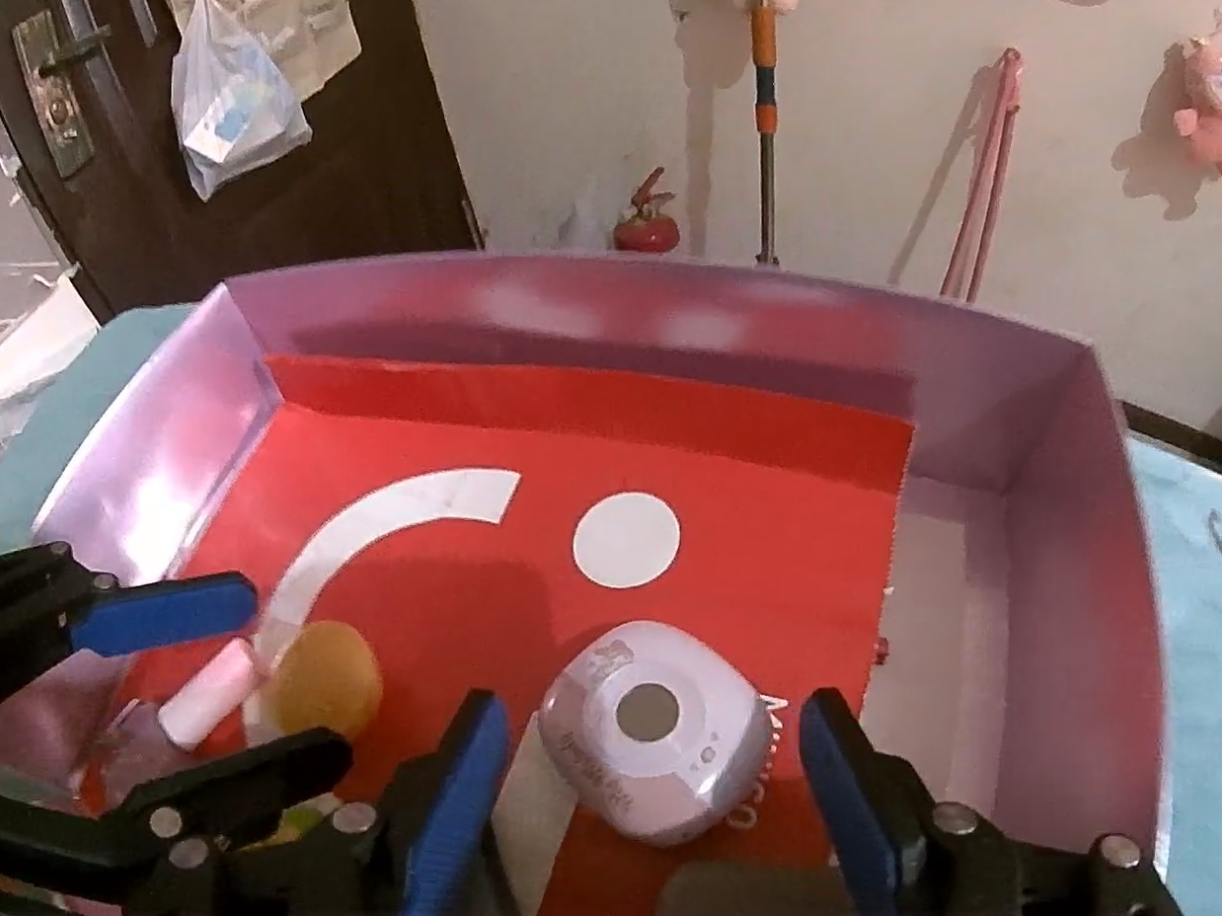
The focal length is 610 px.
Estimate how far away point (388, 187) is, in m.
0.94
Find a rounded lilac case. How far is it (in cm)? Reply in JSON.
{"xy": [655, 746], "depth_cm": 12.2}
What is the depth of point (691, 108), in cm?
87.0
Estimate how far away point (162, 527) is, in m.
0.19
